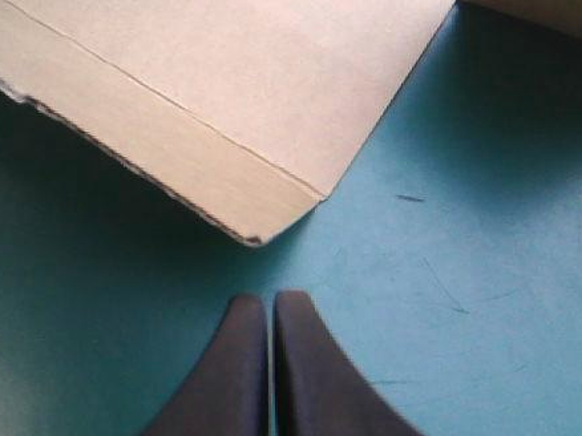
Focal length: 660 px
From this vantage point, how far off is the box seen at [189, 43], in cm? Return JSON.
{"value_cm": 25.2}
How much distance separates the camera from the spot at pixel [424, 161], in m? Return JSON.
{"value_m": 0.247}
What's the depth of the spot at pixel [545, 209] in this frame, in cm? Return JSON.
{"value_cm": 24.5}
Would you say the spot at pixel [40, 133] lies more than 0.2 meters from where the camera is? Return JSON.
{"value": true}
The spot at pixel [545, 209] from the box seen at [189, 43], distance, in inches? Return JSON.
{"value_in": 5.8}
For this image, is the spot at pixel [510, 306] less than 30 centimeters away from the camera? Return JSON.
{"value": true}
